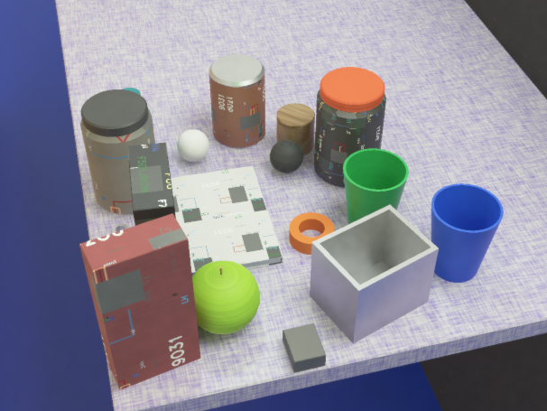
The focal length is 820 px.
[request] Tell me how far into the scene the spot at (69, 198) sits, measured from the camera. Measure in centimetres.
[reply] 245.0 cm.
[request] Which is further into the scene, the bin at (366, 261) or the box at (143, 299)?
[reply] The bin.
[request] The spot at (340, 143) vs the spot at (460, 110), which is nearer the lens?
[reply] The spot at (340, 143).
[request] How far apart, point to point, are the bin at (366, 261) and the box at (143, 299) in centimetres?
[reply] 29.4 cm.
